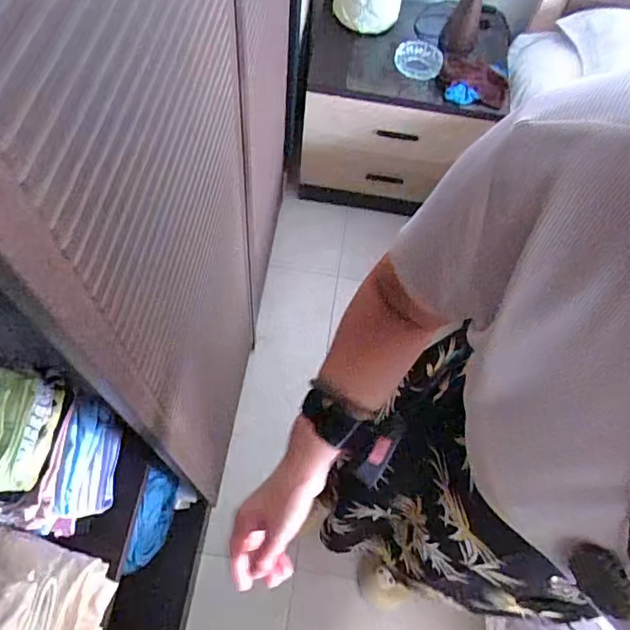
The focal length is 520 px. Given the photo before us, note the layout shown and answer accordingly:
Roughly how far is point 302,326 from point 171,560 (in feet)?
2.483

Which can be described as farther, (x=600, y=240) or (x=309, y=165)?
(x=309, y=165)

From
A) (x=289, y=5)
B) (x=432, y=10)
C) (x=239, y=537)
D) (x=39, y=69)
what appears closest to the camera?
(x=39, y=69)

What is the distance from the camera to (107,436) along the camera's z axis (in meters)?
0.777

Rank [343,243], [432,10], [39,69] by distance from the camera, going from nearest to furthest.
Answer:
[39,69], [432,10], [343,243]

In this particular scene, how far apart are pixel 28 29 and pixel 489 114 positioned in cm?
132.9

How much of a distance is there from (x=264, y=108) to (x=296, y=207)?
36.8 cm

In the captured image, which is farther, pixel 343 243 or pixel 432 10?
pixel 343 243

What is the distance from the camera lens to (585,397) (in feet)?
0.863

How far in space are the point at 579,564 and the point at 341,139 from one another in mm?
1288

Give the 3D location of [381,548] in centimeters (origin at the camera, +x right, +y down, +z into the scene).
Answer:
(13.6, 48.0, 107.5)

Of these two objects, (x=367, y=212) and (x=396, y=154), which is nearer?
(x=396, y=154)

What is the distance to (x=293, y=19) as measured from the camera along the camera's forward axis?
1.314m

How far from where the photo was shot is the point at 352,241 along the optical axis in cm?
169.4

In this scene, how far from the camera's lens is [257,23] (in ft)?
4.019

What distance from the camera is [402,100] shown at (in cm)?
133.9

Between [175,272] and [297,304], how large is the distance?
1.853ft

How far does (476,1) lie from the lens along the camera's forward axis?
4.211 ft

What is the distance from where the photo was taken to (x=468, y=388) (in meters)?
0.322

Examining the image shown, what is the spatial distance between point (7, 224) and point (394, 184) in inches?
58.48

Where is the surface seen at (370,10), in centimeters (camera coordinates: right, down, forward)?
(14.3, -78.6, 132.5)

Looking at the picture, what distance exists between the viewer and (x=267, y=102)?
1451mm

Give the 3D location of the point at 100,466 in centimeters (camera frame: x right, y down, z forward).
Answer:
(-31.6, 22.2, 76.4)
